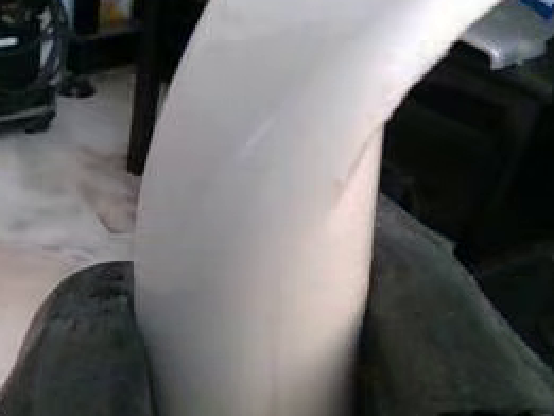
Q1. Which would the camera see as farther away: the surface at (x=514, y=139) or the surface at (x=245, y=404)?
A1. Farther: the surface at (x=514, y=139)

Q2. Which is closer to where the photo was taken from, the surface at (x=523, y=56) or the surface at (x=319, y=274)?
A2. That's the surface at (x=319, y=274).

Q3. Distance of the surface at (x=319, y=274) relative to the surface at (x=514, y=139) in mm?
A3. They're about 1017 mm apart.

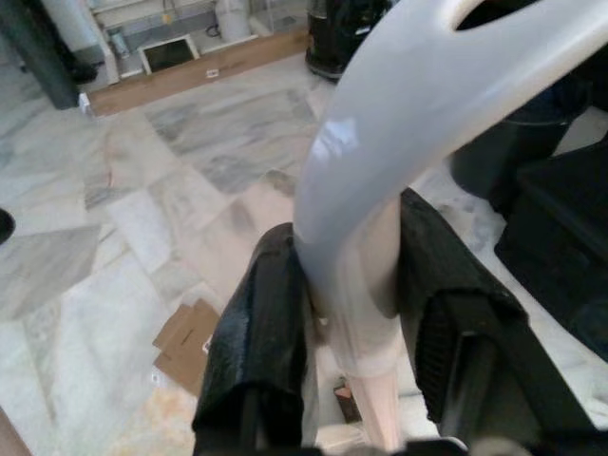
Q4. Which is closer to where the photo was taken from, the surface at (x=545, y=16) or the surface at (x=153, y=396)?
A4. That's the surface at (x=545, y=16).

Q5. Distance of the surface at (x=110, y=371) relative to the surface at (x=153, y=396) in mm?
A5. They're about 126 mm apart.

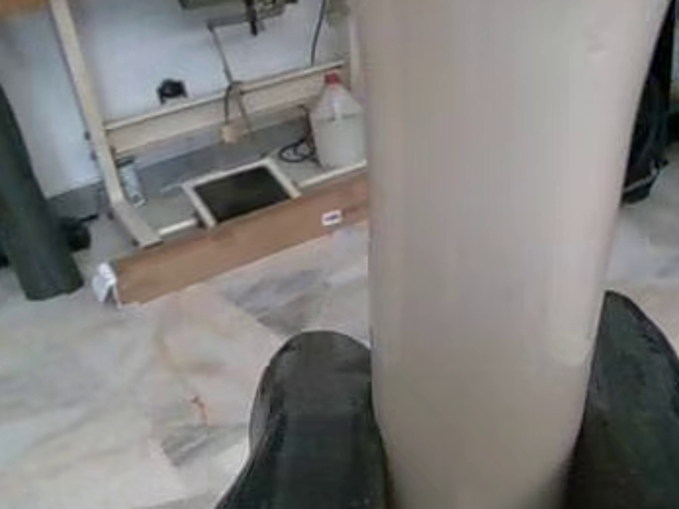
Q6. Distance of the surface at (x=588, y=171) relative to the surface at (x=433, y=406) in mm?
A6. They're about 24 mm apart.

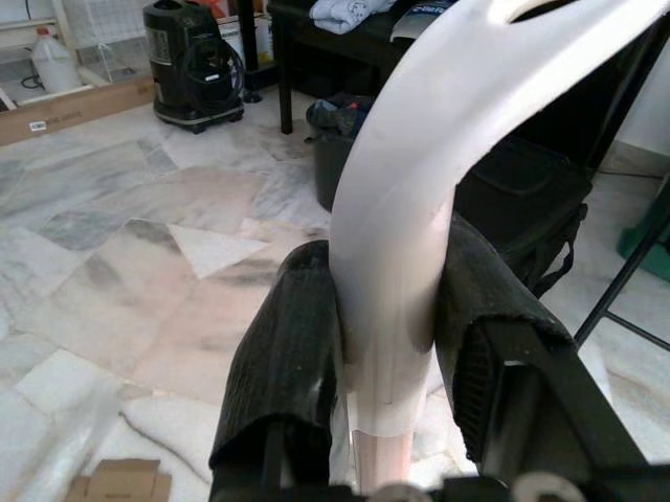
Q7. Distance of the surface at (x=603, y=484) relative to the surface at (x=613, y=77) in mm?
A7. They're about 1168 mm apart.

